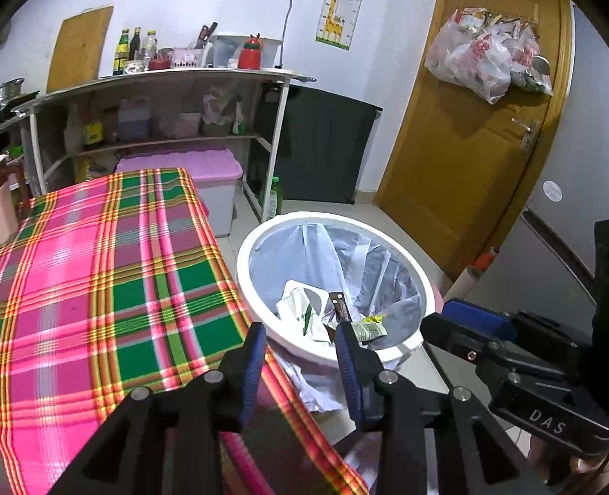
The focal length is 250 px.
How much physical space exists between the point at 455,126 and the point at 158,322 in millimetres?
1444

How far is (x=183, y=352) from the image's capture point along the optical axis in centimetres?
17.6

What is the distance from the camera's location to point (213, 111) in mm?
979

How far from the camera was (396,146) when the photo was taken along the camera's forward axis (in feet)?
4.826

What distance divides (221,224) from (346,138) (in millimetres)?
862

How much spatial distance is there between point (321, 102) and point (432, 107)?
2.107 ft

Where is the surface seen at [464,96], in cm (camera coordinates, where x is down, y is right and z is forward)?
(-79.6, 82.4, 93.4)

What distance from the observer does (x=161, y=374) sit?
6.13 inches

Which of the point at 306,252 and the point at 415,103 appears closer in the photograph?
the point at 306,252

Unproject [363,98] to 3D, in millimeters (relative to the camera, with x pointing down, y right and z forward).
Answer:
(-966, 381, 1388)

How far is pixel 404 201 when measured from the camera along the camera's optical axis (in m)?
1.482

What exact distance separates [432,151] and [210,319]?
1433 mm

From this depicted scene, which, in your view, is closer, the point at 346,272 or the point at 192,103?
the point at 346,272

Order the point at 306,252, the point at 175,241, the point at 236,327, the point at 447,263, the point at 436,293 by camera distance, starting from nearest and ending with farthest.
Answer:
the point at 236,327, the point at 175,241, the point at 306,252, the point at 436,293, the point at 447,263

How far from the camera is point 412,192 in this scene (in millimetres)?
1412

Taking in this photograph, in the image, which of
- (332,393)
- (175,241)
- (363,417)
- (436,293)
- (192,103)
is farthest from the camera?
(192,103)

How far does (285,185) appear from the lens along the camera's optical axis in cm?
142.0

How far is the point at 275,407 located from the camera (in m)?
0.159

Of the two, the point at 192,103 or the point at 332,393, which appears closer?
the point at 332,393

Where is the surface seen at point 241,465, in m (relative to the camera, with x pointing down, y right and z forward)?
(0.145, -0.042, 0.117)

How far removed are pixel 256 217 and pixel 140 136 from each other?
0.726m

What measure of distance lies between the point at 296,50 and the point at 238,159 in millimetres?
722

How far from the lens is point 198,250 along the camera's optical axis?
27.3 centimetres
